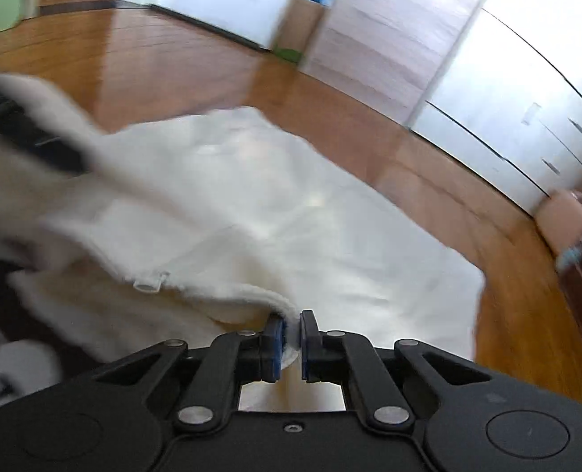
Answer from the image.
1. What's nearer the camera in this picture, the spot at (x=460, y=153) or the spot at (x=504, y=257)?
The spot at (x=504, y=257).
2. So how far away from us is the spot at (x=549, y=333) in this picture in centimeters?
Roughly 53.2 centimetres.
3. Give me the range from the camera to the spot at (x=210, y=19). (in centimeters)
Roughly 117.0 centimetres.
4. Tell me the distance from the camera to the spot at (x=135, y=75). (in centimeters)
Roughly 56.3 centimetres.
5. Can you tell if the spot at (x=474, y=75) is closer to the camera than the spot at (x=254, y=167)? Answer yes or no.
No.
